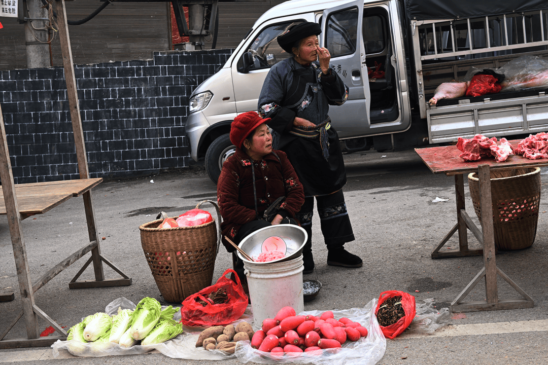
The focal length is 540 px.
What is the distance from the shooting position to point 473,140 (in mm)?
3494

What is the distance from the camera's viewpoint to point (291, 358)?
2979mm

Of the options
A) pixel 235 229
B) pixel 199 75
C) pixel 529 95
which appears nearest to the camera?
pixel 235 229

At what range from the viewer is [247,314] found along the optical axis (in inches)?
147

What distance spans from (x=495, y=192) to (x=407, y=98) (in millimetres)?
3931

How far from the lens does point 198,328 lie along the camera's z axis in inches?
139

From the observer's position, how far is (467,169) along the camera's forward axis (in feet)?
10.6

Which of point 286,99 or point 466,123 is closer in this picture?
point 286,99

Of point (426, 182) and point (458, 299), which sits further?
point (426, 182)

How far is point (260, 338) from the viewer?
3.13 meters

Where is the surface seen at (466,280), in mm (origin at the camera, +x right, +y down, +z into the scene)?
(1436, 728, 4008)

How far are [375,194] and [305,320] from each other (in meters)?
4.50

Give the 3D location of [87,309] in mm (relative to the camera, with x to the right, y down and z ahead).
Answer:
(-1434, 975, 4121)

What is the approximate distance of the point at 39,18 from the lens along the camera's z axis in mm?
10531

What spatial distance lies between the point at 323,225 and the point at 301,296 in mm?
1091

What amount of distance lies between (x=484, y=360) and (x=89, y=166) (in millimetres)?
9241

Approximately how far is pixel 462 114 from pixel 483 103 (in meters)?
0.32

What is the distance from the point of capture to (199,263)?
3.92 meters

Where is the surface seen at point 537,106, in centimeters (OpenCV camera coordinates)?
(374, -109, 764)

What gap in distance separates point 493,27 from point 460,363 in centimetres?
735

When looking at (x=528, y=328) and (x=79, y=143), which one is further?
(x=79, y=143)

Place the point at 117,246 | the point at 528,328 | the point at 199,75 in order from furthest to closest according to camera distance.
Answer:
the point at 199,75 > the point at 117,246 > the point at 528,328

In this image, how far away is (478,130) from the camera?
7695mm
